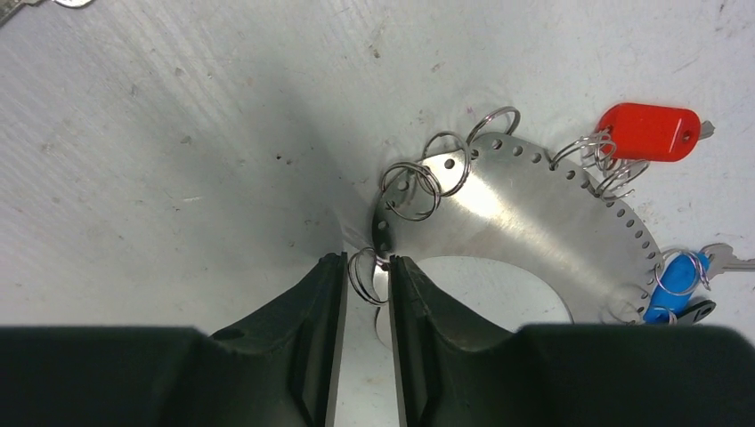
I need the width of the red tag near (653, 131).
About 2.2 cm.
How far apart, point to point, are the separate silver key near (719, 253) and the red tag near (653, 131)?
About 10.4 cm.
